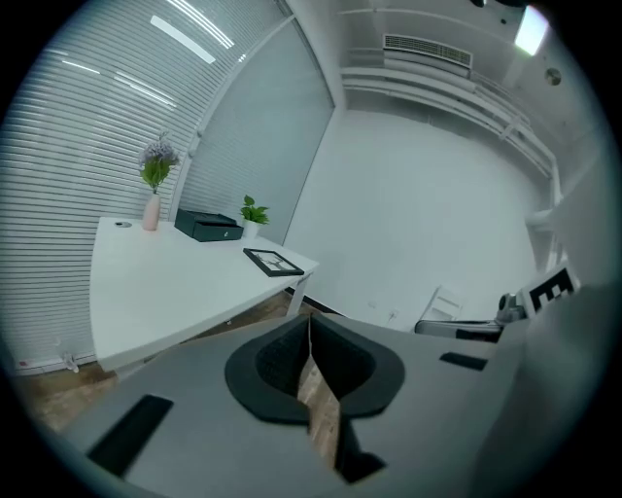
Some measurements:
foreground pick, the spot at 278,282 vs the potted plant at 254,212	the spot at 278,282
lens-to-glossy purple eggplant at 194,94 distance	no glossy purple eggplant visible
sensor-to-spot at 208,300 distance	214 mm
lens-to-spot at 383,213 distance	1355 mm
